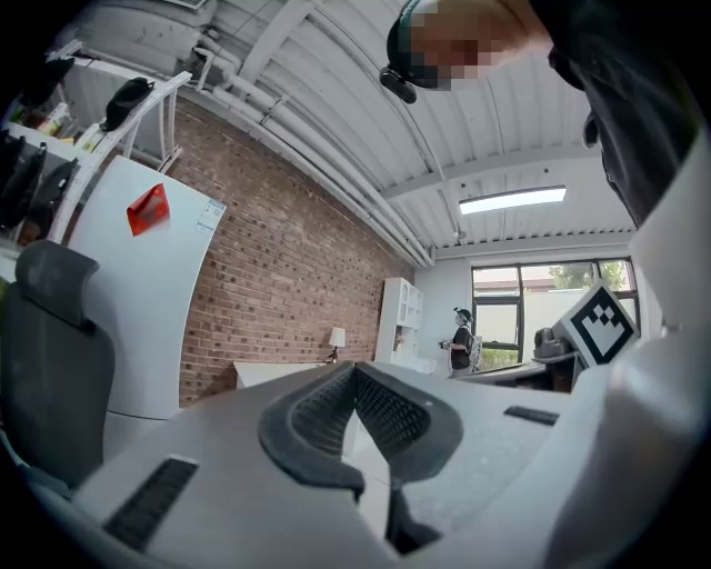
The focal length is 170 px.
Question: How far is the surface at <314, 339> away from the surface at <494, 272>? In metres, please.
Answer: About 3.52 metres.

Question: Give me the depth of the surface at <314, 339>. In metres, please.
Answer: About 1.53 metres.

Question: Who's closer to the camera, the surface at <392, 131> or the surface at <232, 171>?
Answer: The surface at <232, 171>.

